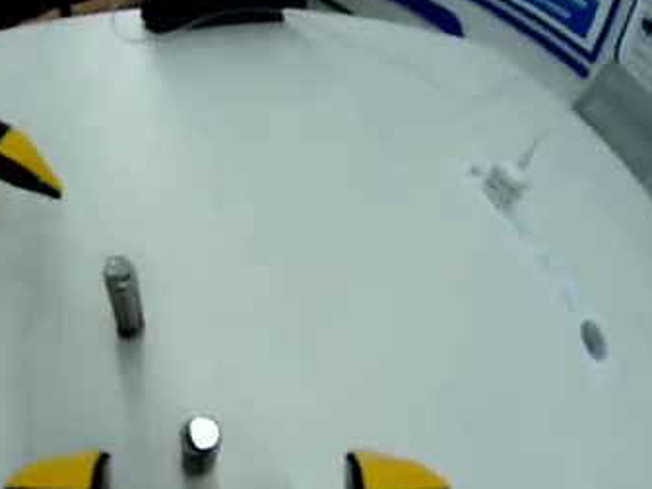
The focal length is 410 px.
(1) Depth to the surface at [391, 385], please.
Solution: 227 mm
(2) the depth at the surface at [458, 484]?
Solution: 196 mm
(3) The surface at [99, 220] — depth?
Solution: 245 mm
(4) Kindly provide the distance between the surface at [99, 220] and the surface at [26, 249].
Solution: 55 mm
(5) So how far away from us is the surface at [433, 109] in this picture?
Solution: 500 mm
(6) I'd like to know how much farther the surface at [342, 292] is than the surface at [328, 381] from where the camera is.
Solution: 45 mm
